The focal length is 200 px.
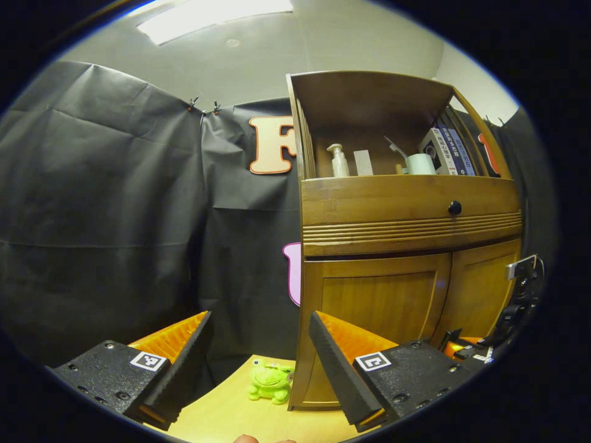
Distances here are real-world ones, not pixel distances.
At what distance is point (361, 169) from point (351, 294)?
17.54 inches

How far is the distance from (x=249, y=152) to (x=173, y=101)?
42.7cm

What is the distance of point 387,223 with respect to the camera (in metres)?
0.305

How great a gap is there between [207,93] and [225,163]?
0.675m

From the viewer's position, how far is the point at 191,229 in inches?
22.43

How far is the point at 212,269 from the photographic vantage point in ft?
2.068

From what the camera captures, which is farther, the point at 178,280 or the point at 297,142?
the point at 178,280

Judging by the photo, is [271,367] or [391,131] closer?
[271,367]

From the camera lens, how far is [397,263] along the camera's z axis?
298 millimetres

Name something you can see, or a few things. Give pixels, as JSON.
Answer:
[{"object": "pale wooden desk", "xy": [233, 418]}]

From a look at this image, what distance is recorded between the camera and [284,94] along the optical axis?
811mm

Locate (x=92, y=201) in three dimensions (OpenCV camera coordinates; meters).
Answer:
(-0.471, -0.058, 0.275)

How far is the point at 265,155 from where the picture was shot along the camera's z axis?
0.772 meters

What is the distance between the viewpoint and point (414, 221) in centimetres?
29.6

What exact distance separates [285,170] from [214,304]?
2.126 ft

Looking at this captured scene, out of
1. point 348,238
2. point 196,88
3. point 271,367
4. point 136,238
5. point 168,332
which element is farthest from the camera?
point 196,88

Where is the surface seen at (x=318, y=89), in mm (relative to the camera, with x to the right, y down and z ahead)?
(95, -469, 489)

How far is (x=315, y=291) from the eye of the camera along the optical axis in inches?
12.71
